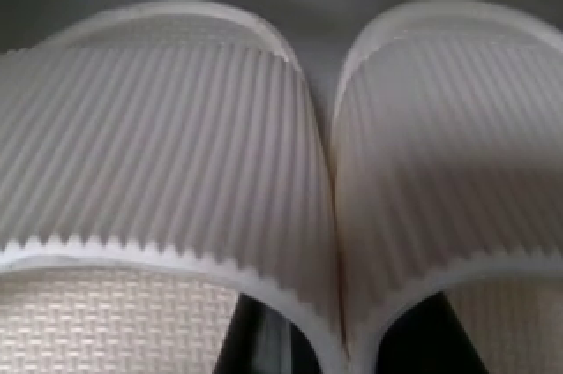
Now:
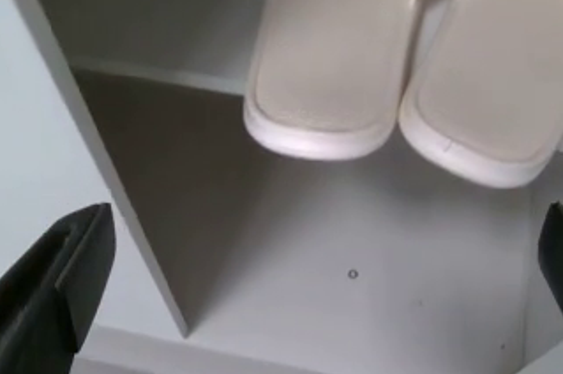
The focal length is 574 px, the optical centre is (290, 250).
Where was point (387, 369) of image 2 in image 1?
out of view
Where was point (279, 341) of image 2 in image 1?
out of view
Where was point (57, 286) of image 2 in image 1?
on the gripper
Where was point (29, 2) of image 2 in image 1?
out of view
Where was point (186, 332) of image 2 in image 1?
out of view
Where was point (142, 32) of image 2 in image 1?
out of view
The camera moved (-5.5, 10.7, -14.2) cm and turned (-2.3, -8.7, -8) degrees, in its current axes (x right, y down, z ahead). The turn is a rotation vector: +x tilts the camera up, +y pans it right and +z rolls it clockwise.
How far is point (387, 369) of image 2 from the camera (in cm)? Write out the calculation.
In image 1: out of view, so can't triangulate
Estimated depth: about 46.2 cm
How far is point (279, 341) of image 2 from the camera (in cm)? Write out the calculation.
In image 1: out of view, so can't triangulate
Estimated depth: about 46.9 cm
